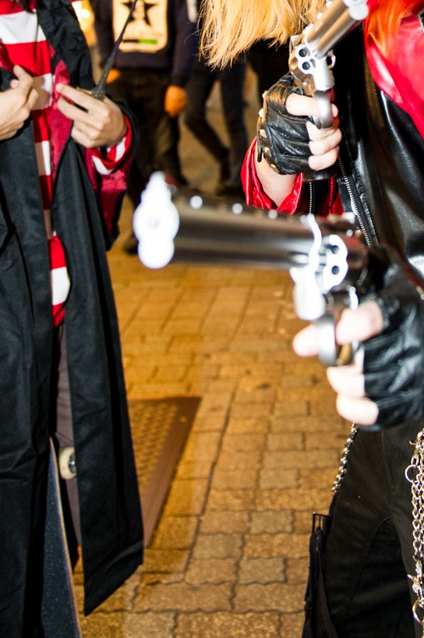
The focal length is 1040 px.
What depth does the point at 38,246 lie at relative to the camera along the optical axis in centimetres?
244

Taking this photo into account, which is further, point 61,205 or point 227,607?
point 227,607

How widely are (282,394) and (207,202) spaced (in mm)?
4260

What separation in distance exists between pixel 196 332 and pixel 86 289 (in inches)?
147

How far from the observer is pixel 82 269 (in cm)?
263

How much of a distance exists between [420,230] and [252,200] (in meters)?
0.59

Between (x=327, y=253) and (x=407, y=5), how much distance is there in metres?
0.56

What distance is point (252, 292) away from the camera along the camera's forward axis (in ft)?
23.6

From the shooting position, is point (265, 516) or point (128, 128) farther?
point (265, 516)

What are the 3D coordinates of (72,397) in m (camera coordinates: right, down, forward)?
(-0.35, 0.19, 2.66)

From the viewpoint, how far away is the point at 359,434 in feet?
6.85

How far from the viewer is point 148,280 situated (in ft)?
24.3

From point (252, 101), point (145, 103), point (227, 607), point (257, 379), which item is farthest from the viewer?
point (252, 101)

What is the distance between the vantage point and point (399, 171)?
5.42 ft

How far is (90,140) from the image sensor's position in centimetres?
259

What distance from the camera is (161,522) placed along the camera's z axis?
13.7 feet

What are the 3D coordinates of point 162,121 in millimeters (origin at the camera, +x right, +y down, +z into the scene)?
(-364, -1446, 7574)

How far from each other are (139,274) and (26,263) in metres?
5.15

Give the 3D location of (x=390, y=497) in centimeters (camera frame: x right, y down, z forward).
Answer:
(32, 32, 188)

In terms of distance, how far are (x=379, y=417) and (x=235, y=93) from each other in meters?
8.31

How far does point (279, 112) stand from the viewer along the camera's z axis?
5.46 feet

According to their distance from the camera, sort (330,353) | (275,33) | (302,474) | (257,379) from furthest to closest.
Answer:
(257,379) > (302,474) > (275,33) > (330,353)

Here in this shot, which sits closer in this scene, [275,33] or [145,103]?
[275,33]
